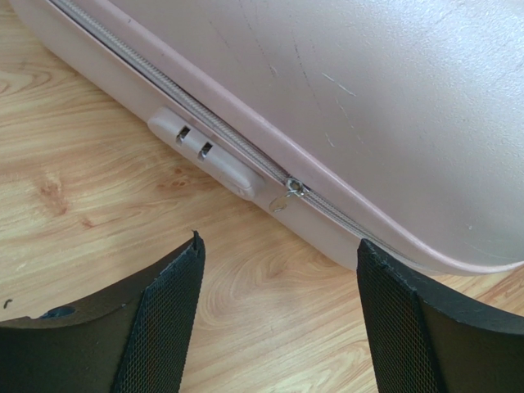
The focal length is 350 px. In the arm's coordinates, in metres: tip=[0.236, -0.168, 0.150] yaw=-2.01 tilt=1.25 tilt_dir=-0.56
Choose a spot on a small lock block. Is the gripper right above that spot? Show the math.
Small lock block: at (203, 151)
Where the gripper would land: (217, 282)
Error right in the picture: about -0.029 m
Error up in the picture: about 0.068 m
Picture right, in the arm's axes = (cos(yaw), sin(yaw)) = (cos(-2.01), sin(-2.01)) = (-0.425, -0.905)
Picture up, in the arm's axes = (-sin(yaw), cos(yaw)) = (0.905, -0.425)
Move = error right * picture right + error up * picture up = -0.029 * (-0.425, -0.905) + 0.068 * (0.905, -0.425) = (0.074, -0.003) m
New position = tip + move = (0.236, -0.168) + (0.074, -0.003) = (0.310, -0.171) m
Distance to move = sqrt(0.074^2 + (-0.003)^2) = 0.074 m
Lined up (within 0.02 m)? 0.074 >= 0.02, so no
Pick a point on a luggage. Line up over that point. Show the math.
Luggage: at (420, 106)
Where the gripper would land: (217, 282)
Error right in the picture: about 0.040 m
Error up in the picture: about 0.047 m
Picture right, in the arm's axes = (cos(yaw), sin(yaw)) = (cos(-2.01), sin(-2.01)) = (-0.425, -0.905)
Picture up, in the arm's axes = (-sin(yaw), cos(yaw)) = (0.905, -0.425)
Move = error right * picture right + error up * picture up = 0.040 * (-0.425, -0.905) + 0.047 * (0.905, -0.425) = (0.026, -0.056) m
New position = tip + move = (0.236, -0.168) + (0.026, -0.056) = (0.262, -0.224) m
Distance to move = sqrt(0.026^2 + (-0.056)^2) = 0.062 m
Lined up to begin with (within 0.02 m)? 0.062 >= 0.02, so no
